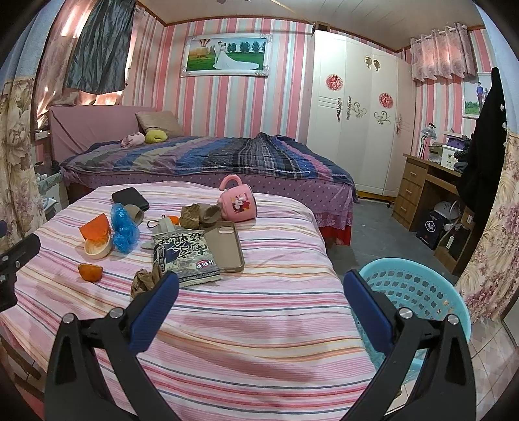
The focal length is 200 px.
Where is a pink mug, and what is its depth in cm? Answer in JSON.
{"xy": [236, 202], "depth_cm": 40.9}
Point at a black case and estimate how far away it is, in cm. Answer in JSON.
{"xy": [128, 196], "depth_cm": 46.6}
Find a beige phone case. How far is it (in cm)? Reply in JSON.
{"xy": [222, 239], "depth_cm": 36.7}
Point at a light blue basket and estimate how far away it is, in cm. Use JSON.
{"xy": [411, 285], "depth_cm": 30.8}
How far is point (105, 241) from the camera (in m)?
0.276
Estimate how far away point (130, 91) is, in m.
1.895
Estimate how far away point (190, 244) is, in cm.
30.1
